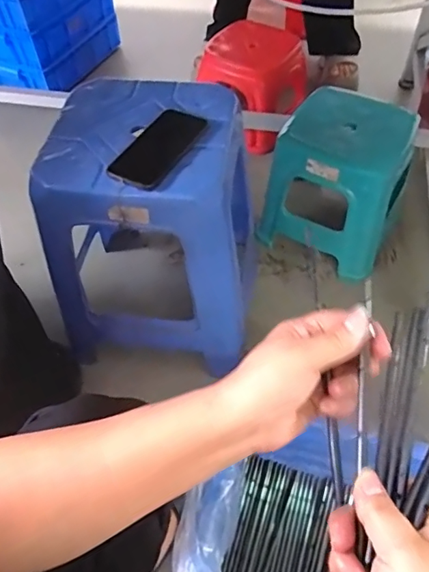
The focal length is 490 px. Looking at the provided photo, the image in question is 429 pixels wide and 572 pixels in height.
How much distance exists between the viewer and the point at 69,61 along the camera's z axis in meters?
1.44

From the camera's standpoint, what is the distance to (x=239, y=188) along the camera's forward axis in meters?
0.96

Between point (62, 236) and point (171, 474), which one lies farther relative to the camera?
point (62, 236)

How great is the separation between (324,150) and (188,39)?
0.92 metres

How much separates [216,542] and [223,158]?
557 mm

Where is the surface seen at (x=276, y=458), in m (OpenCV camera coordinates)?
(0.106, 0.296, 0.843)

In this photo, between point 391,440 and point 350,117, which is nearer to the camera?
point 391,440

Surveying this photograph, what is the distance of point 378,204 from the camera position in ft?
3.12

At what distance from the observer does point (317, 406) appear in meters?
0.36

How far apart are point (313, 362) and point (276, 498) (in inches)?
22.21

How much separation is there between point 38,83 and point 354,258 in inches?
40.19

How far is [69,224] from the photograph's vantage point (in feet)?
2.34

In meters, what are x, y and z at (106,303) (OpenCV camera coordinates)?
(-0.246, 0.040, 1.128)

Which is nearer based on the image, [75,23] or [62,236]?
[62,236]

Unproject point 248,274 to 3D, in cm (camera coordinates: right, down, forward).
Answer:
(7.8, -2.7, 110.3)

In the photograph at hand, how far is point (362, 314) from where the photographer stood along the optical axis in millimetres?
347

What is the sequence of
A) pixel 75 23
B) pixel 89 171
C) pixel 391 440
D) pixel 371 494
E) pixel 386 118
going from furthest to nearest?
pixel 75 23
pixel 386 118
pixel 89 171
pixel 391 440
pixel 371 494

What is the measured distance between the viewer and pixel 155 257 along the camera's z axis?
1.15 m

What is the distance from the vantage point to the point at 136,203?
0.67 meters

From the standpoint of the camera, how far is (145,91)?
0.80 metres

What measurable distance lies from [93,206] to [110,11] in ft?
3.74

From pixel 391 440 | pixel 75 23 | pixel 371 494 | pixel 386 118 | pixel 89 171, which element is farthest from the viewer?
pixel 75 23

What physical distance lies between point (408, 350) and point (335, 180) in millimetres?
631
